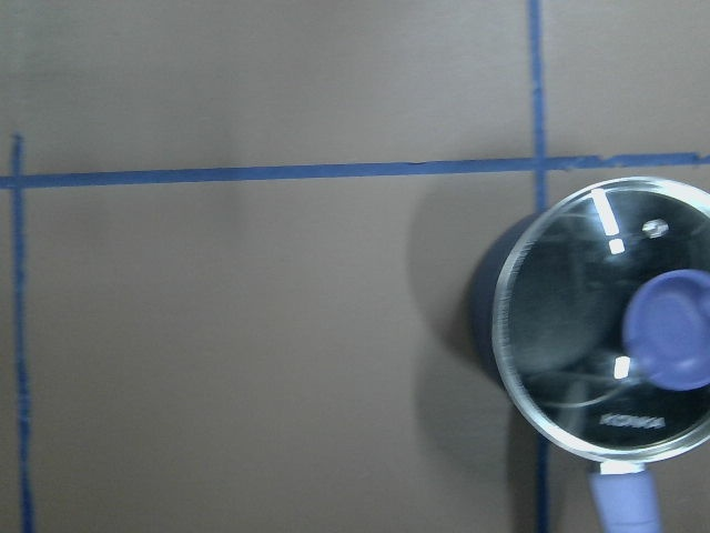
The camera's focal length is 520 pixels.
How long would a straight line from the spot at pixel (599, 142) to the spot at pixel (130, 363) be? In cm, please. Best guess: 40.4 cm.
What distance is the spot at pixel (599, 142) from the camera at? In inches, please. Somewhere near 16.0 in.
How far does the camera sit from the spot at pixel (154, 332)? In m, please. Maybe 0.397 m.
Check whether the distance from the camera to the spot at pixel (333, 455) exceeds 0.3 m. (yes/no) yes
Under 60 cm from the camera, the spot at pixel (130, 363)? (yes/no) yes
